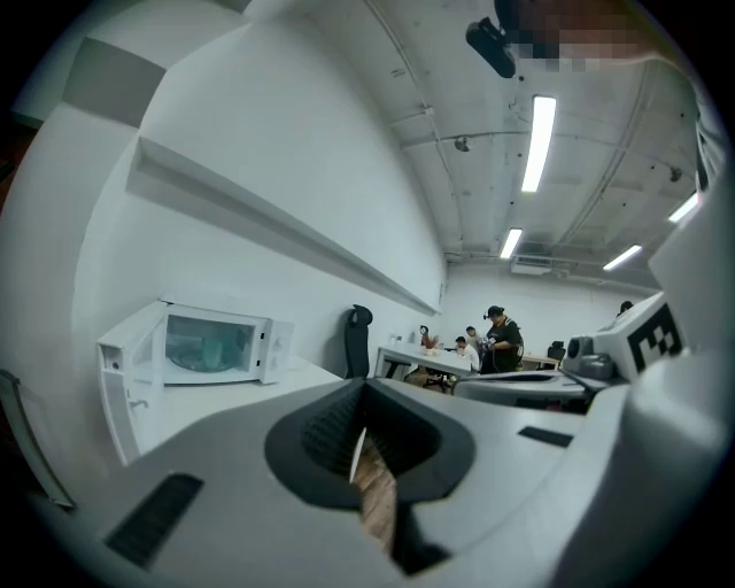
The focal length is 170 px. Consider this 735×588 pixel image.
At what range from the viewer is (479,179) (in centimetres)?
195.4

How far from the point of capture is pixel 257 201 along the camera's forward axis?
2.040 ft

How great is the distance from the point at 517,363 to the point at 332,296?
236.7cm

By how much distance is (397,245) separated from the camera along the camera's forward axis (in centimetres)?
170.2

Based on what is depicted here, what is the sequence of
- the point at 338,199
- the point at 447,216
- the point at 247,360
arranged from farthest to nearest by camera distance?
the point at 447,216 > the point at 338,199 > the point at 247,360

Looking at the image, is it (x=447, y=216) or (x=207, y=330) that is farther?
(x=447, y=216)

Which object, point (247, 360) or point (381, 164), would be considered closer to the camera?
point (247, 360)

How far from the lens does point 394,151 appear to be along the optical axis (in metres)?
1.480

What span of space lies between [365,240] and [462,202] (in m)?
2.338

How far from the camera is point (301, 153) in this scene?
691 mm

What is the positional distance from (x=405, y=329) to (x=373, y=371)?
3.112ft

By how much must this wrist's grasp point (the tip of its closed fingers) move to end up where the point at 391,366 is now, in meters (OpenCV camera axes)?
(0.204, 0.597, 1.353)

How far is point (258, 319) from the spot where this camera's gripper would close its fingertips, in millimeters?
569

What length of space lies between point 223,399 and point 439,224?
3.657 m

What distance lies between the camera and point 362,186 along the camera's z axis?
1.123 metres

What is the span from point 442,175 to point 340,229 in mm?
1948

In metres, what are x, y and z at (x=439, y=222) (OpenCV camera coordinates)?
(1.368, -1.362, 3.009)

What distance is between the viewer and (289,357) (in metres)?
0.911

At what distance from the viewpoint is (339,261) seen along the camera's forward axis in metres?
1.241

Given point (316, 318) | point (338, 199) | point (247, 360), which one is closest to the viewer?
point (247, 360)

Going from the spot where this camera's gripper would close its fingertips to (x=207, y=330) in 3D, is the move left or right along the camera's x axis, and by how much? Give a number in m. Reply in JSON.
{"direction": "left", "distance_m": 0.495}

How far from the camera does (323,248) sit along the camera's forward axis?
1.102 meters

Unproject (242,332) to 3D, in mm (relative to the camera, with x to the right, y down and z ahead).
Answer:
(-468, 146, 565)

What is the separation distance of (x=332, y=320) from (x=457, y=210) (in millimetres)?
2658

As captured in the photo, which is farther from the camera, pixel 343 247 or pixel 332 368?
pixel 332 368

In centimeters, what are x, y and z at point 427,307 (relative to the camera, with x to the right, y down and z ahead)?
(112.9, 24.9, 311.5)

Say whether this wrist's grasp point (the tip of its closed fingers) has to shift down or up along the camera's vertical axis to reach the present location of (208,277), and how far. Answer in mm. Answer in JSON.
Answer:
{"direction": "up", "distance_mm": 123}
